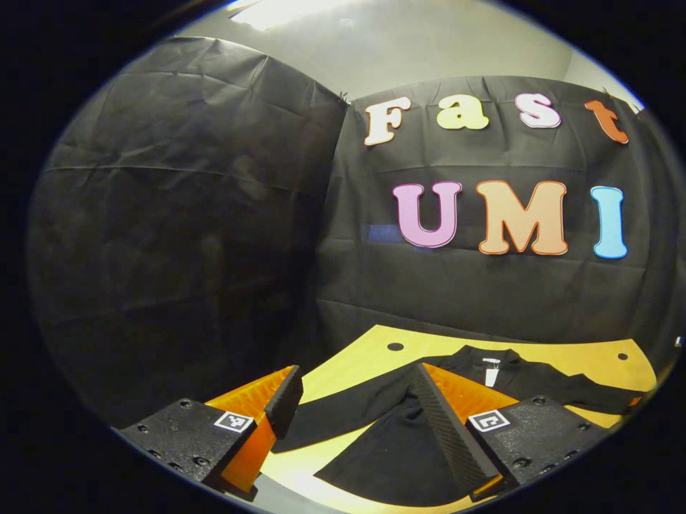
Question: how far between the spot at pixel (219, 159) and the spot at pixel (391, 379)
Answer in cm. Answer in a sentence.
Answer: Going straight from the spot at pixel (219, 159) to the spot at pixel (391, 379) covers 86.7 centimetres.

Question: Which one is more in the foreground, the spot at pixel (371, 353) or the spot at pixel (391, 379)? Answer in a sentence.
Answer: In this photo, of the spot at pixel (371, 353) and the spot at pixel (391, 379), the one closer to the camera is the spot at pixel (391, 379).

Question: depth from camera for the spot at pixel (210, 370)
Answer in cm. Answer in a sentence.
Answer: In this image, the depth of the spot at pixel (210, 370) is roughly 55.8 centimetres.

Question: How far are the spot at pixel (522, 300) and the spot at pixel (399, 266) from each other? Answer in cm. Answer in a sentence.
Answer: A string stretched from the spot at pixel (522, 300) to the spot at pixel (399, 266) would measure 53.8 centimetres.

Question: How far does the spot at pixel (445, 341) lie from the point of view of this shot? Answer in cm. Answer in a sentence.
Answer: The distance from the camera to the spot at pixel (445, 341) is 63.8 centimetres.

Question: What distance is the spot at pixel (522, 300) from the camera at? Answer in cm. Answer in a sentence.
Answer: From where the picture was taken, the spot at pixel (522, 300) is about 60.8 centimetres away.

Question: Distance of the spot at pixel (399, 266) from the lens? Answer in cm. Answer in a sentence.
Answer: The distance from the camera to the spot at pixel (399, 266) is 94.2 centimetres.

